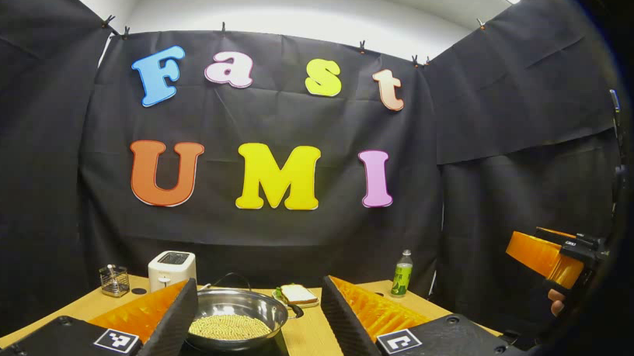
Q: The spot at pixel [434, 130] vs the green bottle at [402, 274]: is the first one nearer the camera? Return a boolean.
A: false
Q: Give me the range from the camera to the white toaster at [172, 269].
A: Measured from the camera, the white toaster at [172, 269] is 57.1 cm away.
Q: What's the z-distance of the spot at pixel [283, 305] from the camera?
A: Judging by eye, the spot at pixel [283, 305] is 50.0 cm from the camera.
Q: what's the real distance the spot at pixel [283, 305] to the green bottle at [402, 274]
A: The real-world distance between the spot at pixel [283, 305] and the green bottle at [402, 274] is approximately 52.7 cm.
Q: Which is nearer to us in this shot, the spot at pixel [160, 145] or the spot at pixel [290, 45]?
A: Weighing the spot at pixel [160, 145] against the spot at pixel [290, 45] for camera distance, the nearer is the spot at pixel [160, 145].
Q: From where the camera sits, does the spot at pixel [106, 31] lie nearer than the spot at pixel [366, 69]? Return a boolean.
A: true
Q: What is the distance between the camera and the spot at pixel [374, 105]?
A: Judging by eye, the spot at pixel [374, 105] is 127.8 cm from the camera.
